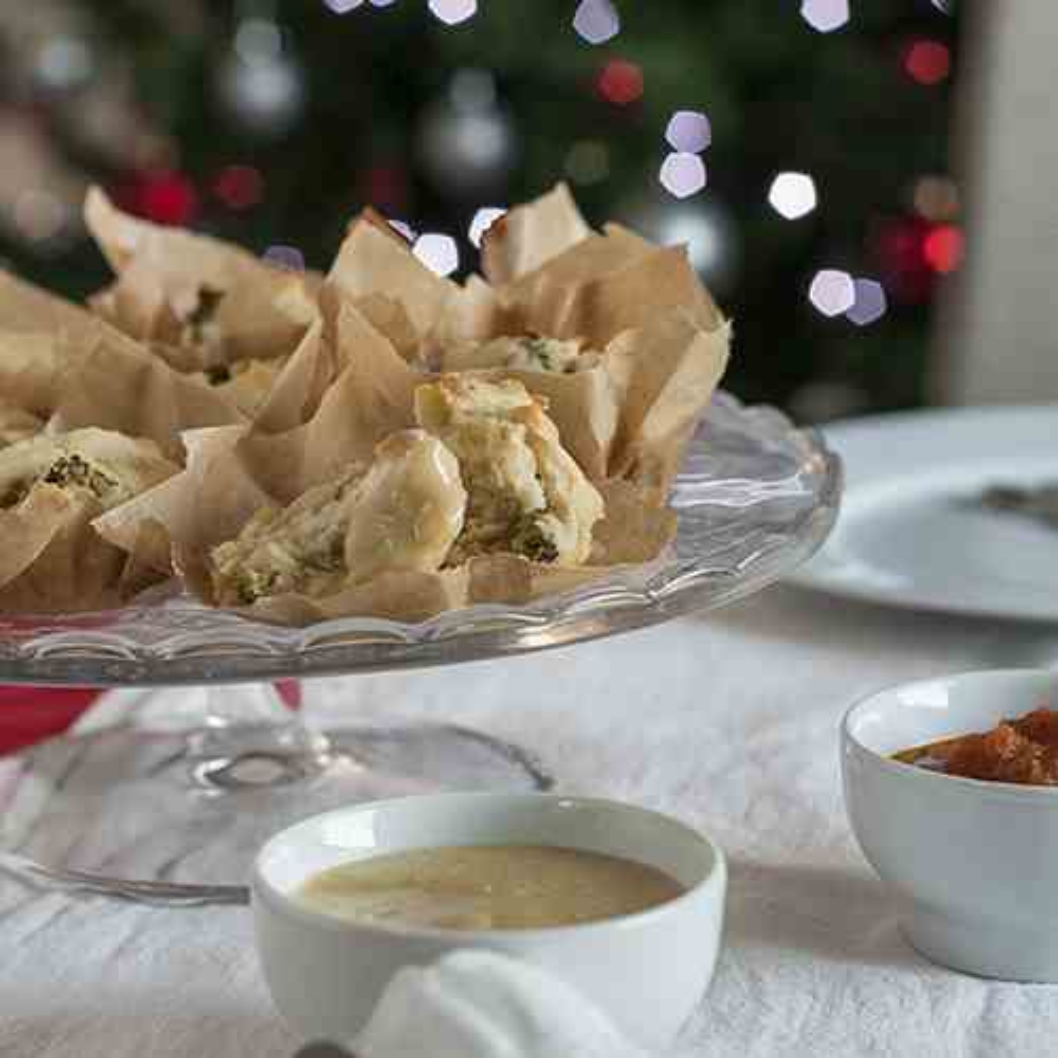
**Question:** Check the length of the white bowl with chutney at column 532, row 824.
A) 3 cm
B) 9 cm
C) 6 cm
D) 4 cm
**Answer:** B) 9 cm

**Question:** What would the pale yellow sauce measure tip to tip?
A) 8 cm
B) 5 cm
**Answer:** A) 8 cm

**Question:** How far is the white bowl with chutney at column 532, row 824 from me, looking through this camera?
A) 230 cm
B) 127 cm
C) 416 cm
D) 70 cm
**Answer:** D) 70 cm

